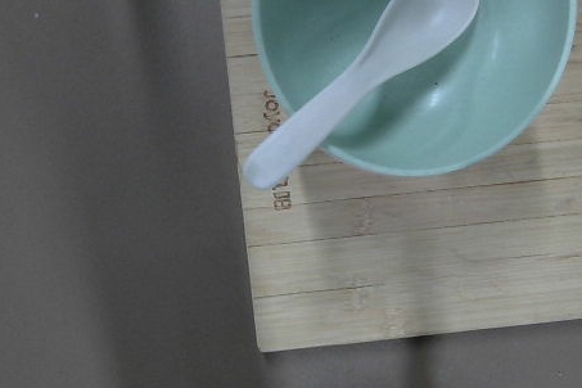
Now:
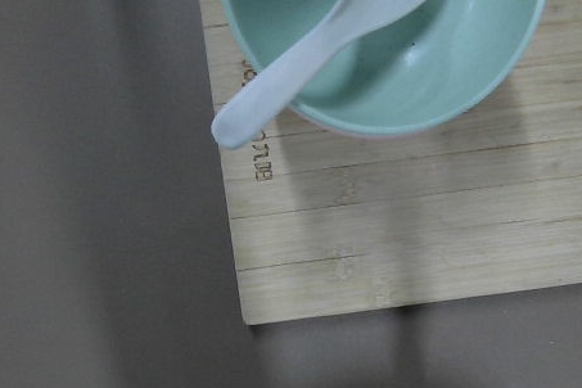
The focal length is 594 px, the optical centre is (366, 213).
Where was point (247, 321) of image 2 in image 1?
[261, 348]
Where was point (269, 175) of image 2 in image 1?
[287, 204]
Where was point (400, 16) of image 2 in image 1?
[426, 59]
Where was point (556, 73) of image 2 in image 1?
[572, 112]
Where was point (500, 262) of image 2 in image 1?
[512, 295]
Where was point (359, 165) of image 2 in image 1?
[376, 196]
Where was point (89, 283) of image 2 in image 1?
[105, 306]
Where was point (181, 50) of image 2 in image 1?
[203, 79]
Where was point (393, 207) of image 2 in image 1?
[409, 239]
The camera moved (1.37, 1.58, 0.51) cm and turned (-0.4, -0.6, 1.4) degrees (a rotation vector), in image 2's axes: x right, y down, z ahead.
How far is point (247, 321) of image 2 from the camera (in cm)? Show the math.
In image 1: (261, 348)
Lens distortion: small
With the camera's turn undone = (261, 348) rotated by (0.4, 0.6, -1.4) degrees = (271, 346)
Disparity in y = 346 − 321 = 25 px
Pixels from centre = 346 − 213 = 133 px
Depth = (focal length × move down − pixels from centre × move ahead) / disparity = (594 × 1.58 − 133 × 0.51) / 25 = (938.52 − 67.83) / 25 = 870.69 / 25 = 34.8 cm
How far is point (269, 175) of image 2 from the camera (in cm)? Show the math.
In image 1: (287, 204)
Lens distortion: small
With the camera's turn undone = (287, 204) rotated by (0.4, 0.6, -1.4) degrees = (293, 202)
Disparity in y = 202 − 175 = 27 px
Pixels from centre = 202 − 213 = -11 px
Depth = (focal length × move down − pixels from centre × move ahead) / disparity = (594 × 1.58 − (-11) × 0.51) / 27 = (938.52 − (-5.61)) / 27 = 944.13 / 27 = 35.0 cm
